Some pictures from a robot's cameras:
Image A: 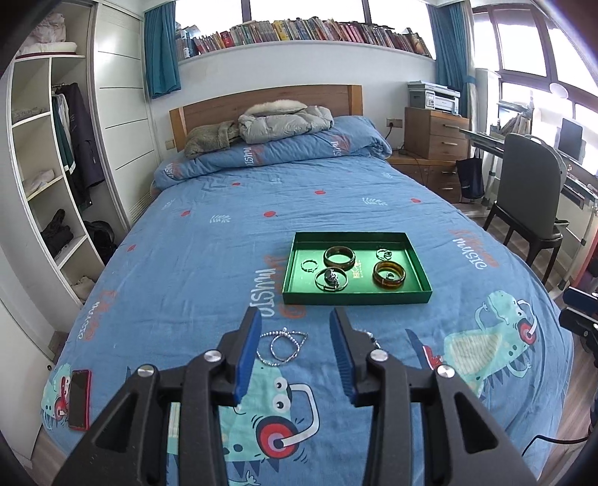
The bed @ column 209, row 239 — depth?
About 68.0 cm

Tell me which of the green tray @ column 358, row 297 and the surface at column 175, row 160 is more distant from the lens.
The surface at column 175, row 160

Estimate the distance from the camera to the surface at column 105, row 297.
About 50.7 cm

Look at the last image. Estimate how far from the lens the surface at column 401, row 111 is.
About 165.7 cm

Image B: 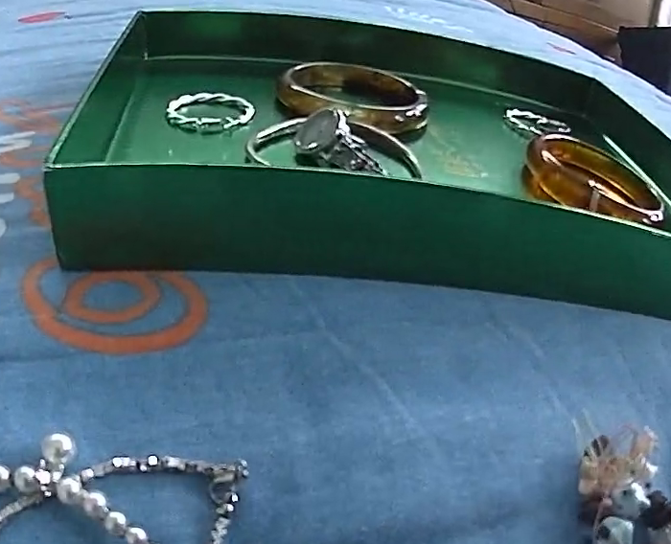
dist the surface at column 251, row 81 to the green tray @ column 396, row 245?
About 18.0 cm

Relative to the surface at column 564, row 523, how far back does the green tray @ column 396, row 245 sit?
About 4.9 cm

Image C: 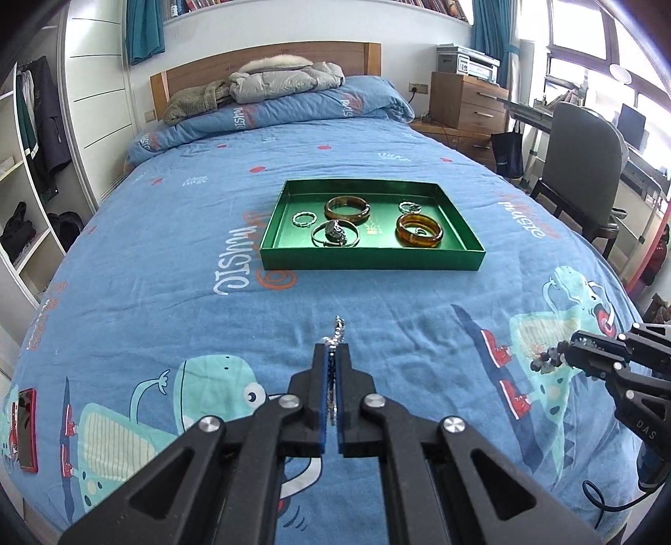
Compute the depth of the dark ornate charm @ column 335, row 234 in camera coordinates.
About 36.3 cm

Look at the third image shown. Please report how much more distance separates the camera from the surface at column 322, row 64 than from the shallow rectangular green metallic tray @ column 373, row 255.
About 74.8 cm

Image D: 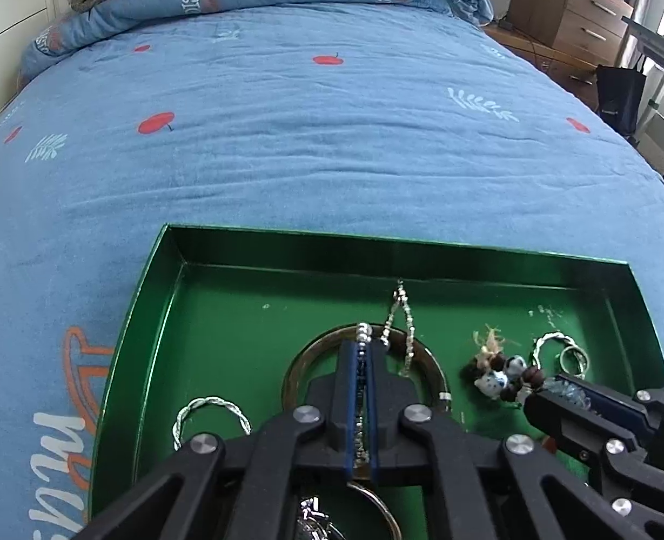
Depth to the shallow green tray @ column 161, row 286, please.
About 16.2 cm

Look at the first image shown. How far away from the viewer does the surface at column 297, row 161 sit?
About 133.3 cm

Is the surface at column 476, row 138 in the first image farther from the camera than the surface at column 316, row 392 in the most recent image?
Yes

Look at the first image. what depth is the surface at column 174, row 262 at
About 60.3 cm

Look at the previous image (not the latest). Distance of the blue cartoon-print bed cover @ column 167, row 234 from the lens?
About 41.3 cm

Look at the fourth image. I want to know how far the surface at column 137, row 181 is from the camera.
About 23.8 cm

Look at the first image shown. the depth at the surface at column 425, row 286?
About 42.4 cm

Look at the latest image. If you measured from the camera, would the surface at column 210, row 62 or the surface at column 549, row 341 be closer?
The surface at column 549, row 341

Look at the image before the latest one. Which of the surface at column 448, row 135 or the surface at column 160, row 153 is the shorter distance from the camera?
The surface at column 160, row 153

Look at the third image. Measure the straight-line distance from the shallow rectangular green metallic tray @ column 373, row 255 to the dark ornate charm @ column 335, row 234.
About 7.7 cm

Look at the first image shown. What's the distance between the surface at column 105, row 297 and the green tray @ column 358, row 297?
About 70.4 cm

